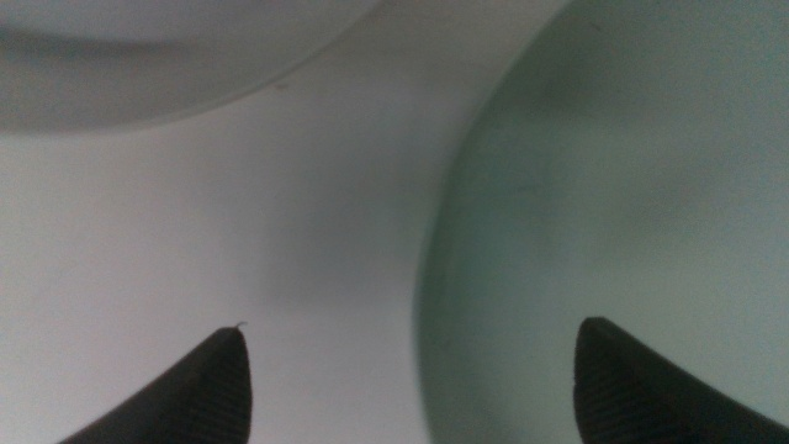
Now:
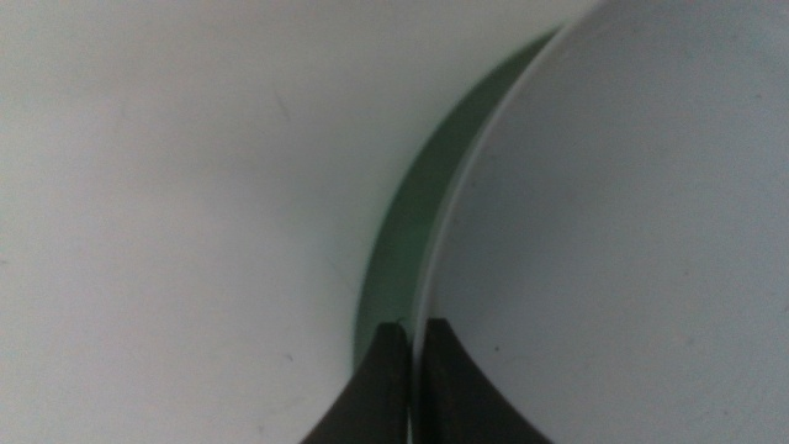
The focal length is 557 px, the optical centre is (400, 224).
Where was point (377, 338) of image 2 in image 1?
on the gripper
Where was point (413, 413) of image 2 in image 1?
on the gripper
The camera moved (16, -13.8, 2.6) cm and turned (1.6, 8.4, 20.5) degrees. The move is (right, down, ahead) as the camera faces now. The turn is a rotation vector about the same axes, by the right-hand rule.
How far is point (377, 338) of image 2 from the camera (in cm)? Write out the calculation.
Match in image 1: it moves with the camera, so can't triangulate
Depth by eye: about 10.7 cm
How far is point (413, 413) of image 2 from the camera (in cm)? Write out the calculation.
Match in image 1: it moves with the camera, so can't triangulate
Depth by eye: about 11.1 cm
